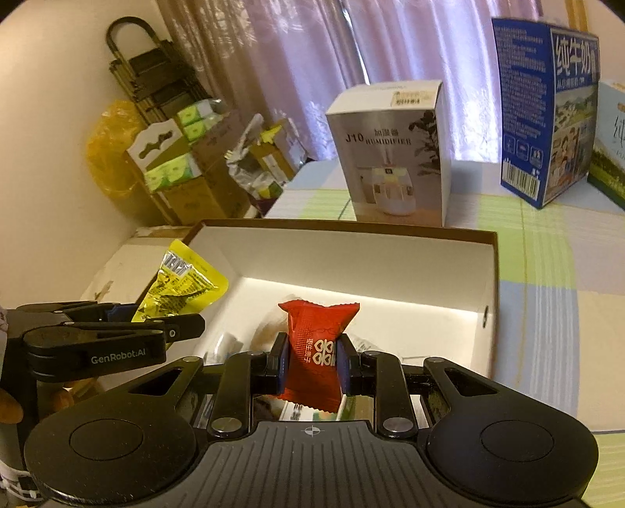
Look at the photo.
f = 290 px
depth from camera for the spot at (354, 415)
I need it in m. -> It's about 0.249 metres away.
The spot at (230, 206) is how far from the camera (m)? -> The spot at (230, 206) sits about 1.124 metres away.
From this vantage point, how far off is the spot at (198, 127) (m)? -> 1.155 metres or so.
